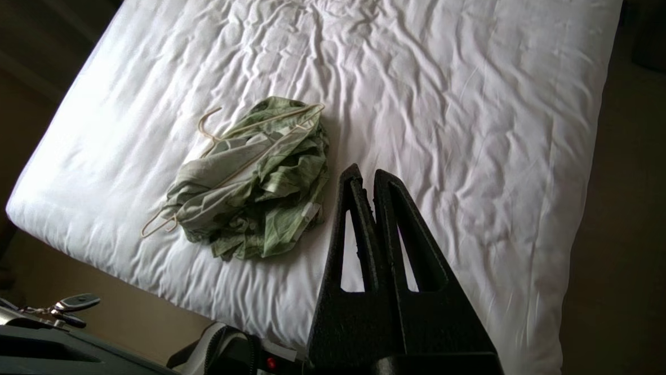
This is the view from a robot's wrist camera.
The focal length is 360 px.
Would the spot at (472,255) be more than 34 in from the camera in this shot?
no
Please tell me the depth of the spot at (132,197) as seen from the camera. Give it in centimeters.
About 76.8 cm from the camera.
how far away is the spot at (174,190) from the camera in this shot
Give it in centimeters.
About 64.2 cm from the camera.
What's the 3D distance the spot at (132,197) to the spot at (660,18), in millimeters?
About 1654 mm apart.
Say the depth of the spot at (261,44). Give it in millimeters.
Approximately 843 mm.
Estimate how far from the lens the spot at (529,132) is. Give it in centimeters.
Around 64.6 cm.
